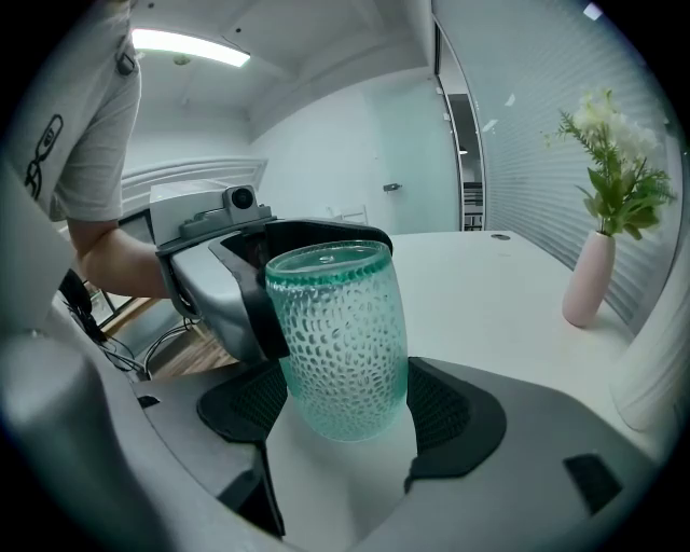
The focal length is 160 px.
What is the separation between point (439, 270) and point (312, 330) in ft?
1.112

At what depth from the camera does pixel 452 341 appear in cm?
17.0

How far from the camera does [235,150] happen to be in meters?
1.987

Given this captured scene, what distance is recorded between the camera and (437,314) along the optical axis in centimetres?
21.5

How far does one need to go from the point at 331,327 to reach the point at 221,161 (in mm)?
2820

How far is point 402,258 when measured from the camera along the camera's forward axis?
0.413 m

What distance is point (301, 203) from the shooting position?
7.771 ft

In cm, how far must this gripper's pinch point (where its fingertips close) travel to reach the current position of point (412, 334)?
13.2

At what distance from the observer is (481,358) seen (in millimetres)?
137

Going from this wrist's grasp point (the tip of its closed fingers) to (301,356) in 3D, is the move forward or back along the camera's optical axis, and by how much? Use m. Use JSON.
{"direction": "back", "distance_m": 0.038}

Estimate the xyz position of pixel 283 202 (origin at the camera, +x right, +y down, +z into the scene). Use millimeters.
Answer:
(-1031, -1258, 2485)

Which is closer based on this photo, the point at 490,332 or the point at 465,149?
the point at 490,332

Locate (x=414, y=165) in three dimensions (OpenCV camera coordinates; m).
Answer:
(0.788, -1.260, 1.537)

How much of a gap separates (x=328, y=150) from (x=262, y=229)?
2347 mm

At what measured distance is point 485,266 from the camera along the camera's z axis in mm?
290

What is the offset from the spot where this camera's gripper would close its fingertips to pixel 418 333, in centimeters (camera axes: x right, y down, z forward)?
(10.4, 2.1, 8.8)

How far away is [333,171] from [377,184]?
63.0 cm

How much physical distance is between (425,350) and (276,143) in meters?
3.080

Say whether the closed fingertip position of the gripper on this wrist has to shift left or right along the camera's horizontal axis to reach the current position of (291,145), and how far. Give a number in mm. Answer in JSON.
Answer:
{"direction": "left", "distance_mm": 776}

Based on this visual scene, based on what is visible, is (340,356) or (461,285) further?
(461,285)

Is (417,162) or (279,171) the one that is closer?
(417,162)

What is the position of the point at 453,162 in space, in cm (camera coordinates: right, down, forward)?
(117.3, -124.1, 134.0)

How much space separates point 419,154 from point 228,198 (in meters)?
2.078

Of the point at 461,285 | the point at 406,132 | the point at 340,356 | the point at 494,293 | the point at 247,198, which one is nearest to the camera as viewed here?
the point at 340,356

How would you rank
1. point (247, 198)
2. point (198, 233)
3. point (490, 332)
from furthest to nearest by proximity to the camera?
point (490, 332), point (247, 198), point (198, 233)

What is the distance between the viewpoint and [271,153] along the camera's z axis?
212.7 cm

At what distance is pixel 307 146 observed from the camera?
6.167 feet
